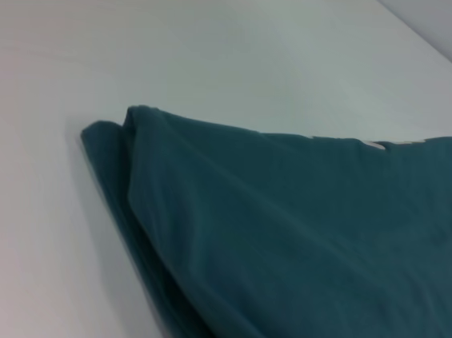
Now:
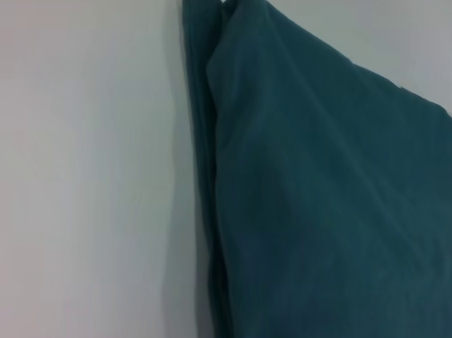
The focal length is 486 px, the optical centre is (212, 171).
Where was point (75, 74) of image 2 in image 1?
out of view
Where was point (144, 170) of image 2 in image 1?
[39, 306]
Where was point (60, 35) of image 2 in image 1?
out of view
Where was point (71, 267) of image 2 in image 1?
out of view
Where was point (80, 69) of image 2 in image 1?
out of view
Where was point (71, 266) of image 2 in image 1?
out of view
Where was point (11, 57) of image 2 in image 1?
out of view
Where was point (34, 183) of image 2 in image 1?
out of view
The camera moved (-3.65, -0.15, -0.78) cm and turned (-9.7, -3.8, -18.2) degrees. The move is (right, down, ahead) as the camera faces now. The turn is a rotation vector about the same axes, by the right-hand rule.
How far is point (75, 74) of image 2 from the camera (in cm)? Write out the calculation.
Match in image 1: out of view, so can't triangulate
Depth by eye ≈ 23.0 cm
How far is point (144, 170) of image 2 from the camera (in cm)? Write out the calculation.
Match in image 1: (39, 306)
Lens distortion: small
With the camera's turn undone = (39, 306) rotated by (9.7, 3.8, 18.2) degrees = (58, 167)
Parallax in x = 58 - 144 = -86 px
Pixels from centre = 58 - 212 = -154 px
Depth = (focal length × move right - pixels from centre × move ahead) / parallax = (486 × (-3.65) - (-154) × (-0.78)) / (-86) = (-1773.9 - 120.12) / (-86) = -1894.02 / (-86) = 22.0 cm
